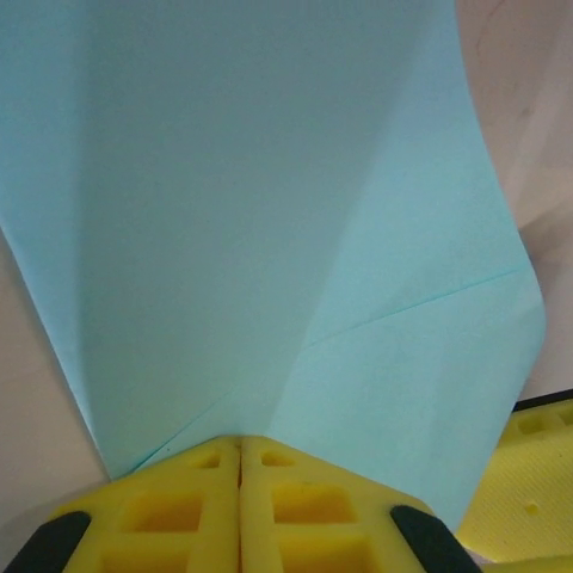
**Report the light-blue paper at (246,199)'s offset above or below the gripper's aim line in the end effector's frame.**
up by 2.0 in

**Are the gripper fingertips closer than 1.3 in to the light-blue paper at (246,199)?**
no

